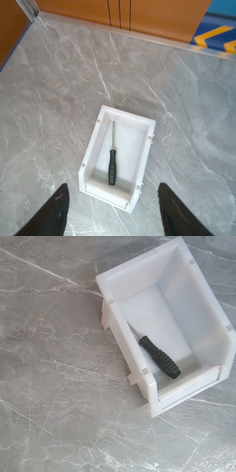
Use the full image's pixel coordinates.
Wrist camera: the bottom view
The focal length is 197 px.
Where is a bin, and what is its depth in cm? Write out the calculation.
Location: (188, 388)
Opposite edges: (130, 259), (201, 392)
Size in pixels = √((201 - 130)² + (392 - 259)²) = 151 px
True size ≈ 18.5 cm
Depth = focal length × true size / size in pixels = 197 × 18.5 / 151 = 24.1 cm
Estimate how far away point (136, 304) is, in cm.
31.6
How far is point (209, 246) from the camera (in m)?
0.329
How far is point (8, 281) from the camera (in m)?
0.325
